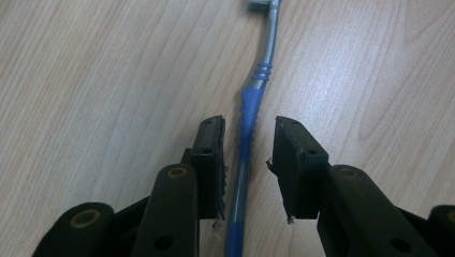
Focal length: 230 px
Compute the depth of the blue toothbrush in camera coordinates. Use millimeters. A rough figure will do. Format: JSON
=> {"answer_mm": 119}
